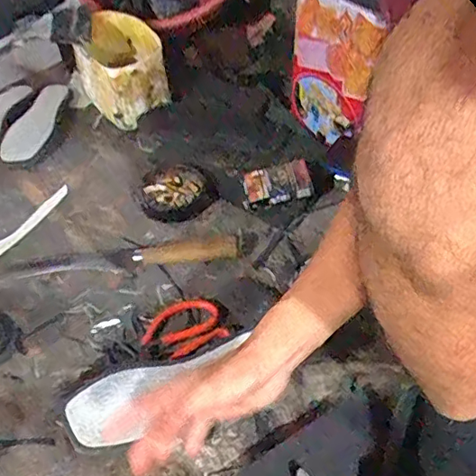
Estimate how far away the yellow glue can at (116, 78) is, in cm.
92.8
